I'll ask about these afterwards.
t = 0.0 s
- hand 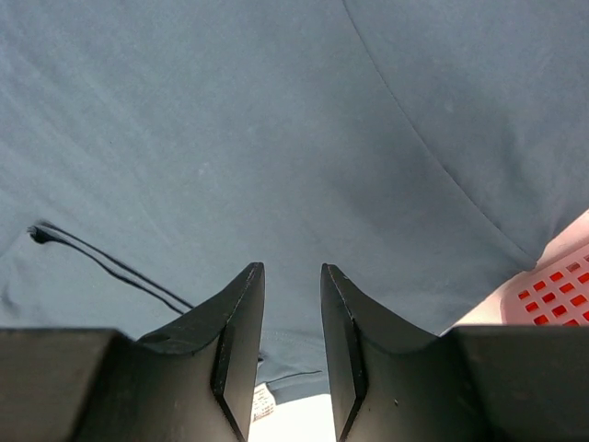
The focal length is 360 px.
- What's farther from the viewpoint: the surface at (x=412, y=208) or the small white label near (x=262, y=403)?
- the small white label near (x=262, y=403)
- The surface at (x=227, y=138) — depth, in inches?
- 8.0 inches
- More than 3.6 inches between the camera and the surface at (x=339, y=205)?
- yes
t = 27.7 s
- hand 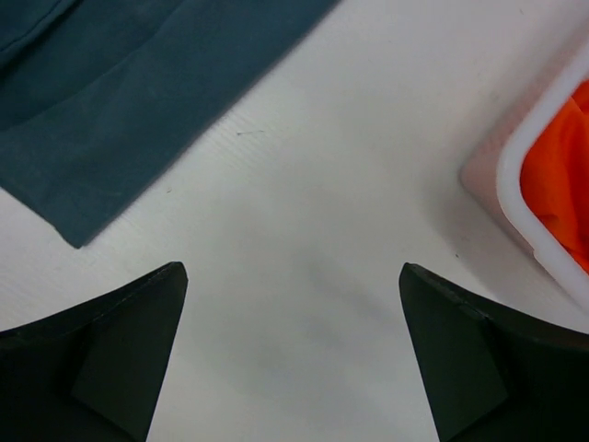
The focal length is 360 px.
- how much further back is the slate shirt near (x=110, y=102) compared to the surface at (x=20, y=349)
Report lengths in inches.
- 7.5 inches
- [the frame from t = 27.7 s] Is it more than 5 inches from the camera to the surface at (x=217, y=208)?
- yes
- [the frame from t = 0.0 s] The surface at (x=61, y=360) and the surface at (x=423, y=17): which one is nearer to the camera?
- the surface at (x=61, y=360)
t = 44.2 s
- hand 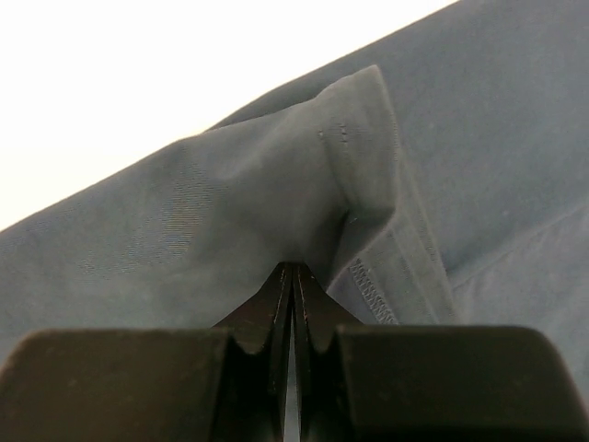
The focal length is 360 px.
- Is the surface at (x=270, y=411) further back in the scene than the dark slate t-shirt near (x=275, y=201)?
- no
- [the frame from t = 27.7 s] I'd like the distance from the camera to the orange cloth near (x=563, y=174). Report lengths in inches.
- 8.4 inches
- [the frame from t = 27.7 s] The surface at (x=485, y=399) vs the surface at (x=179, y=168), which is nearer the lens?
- the surface at (x=485, y=399)
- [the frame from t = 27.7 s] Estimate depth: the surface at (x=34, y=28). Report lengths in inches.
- 9.5 inches
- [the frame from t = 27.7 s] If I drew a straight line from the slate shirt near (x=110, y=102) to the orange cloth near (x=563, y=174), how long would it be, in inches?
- 11.7 inches
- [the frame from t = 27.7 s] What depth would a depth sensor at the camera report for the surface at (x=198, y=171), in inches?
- 10.8 inches
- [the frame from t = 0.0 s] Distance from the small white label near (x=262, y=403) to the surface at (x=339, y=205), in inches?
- 8.0 inches
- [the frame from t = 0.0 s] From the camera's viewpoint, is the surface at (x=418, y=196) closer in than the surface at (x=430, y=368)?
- no
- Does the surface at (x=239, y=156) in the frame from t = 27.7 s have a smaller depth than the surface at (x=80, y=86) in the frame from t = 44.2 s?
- no
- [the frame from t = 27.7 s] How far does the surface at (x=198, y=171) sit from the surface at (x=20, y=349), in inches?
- 8.8 inches
